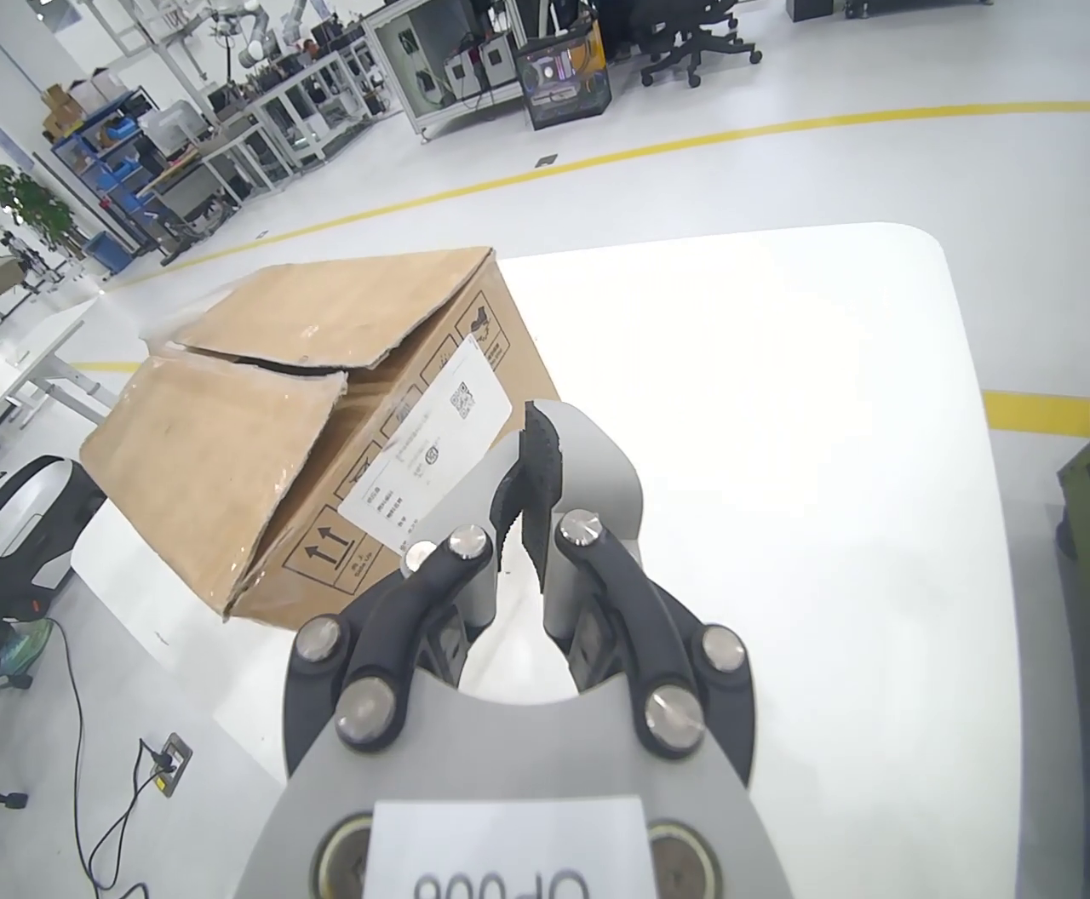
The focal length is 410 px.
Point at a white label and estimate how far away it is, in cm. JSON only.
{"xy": [433, 443], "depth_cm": 24.6}
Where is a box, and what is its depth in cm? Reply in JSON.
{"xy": [238, 426], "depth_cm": 22.3}
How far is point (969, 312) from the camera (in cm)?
90.9
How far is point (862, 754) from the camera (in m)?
0.179
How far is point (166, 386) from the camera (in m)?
0.288
